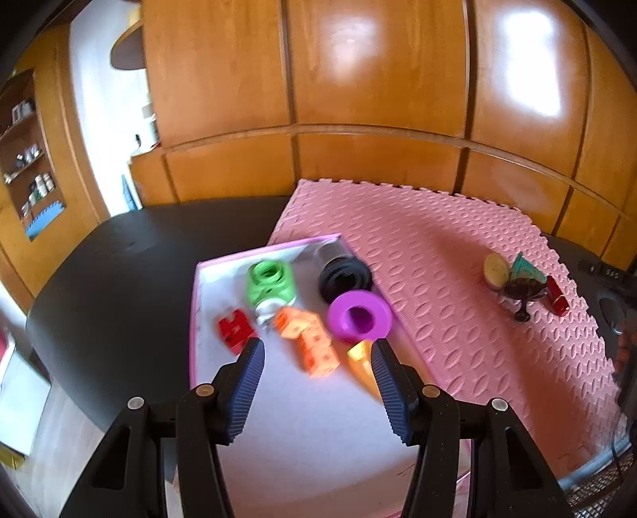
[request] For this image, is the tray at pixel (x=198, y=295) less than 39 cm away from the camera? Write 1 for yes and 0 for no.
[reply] 1
